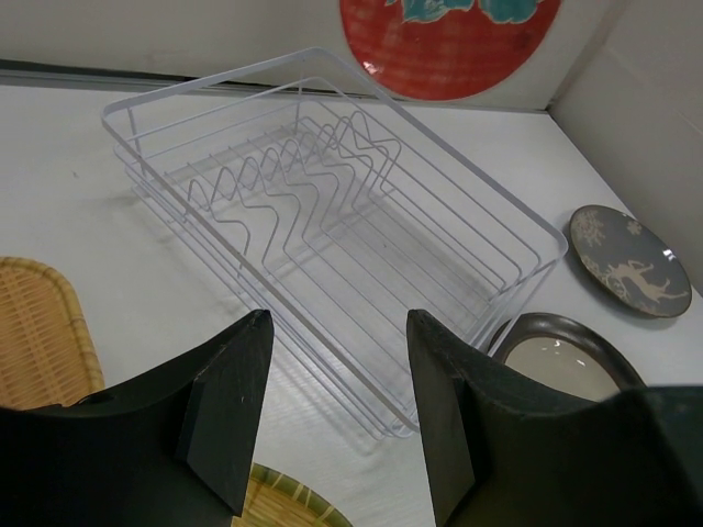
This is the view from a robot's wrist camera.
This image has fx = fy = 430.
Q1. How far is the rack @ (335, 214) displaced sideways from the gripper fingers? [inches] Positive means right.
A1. -0.7

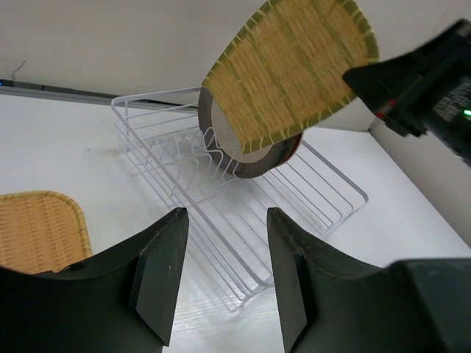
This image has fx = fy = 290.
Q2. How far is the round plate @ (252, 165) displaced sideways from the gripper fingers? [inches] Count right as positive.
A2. +1.4

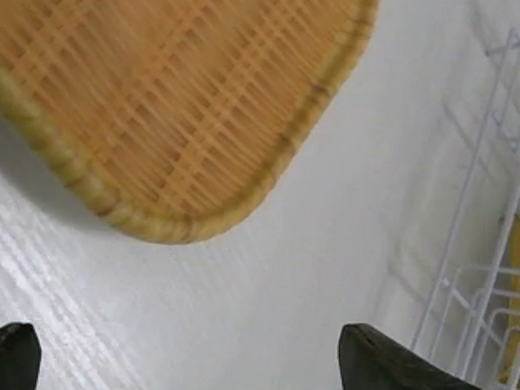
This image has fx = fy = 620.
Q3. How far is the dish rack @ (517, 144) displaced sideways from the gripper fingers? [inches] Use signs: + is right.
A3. +9.2

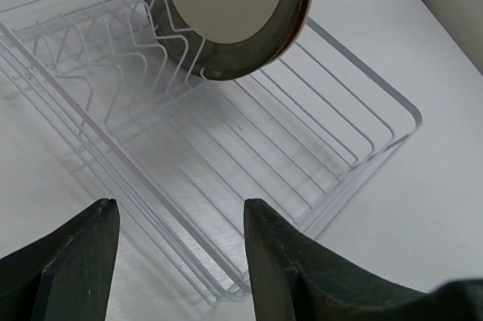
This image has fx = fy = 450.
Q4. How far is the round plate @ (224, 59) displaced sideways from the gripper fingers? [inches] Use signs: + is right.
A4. +1.5

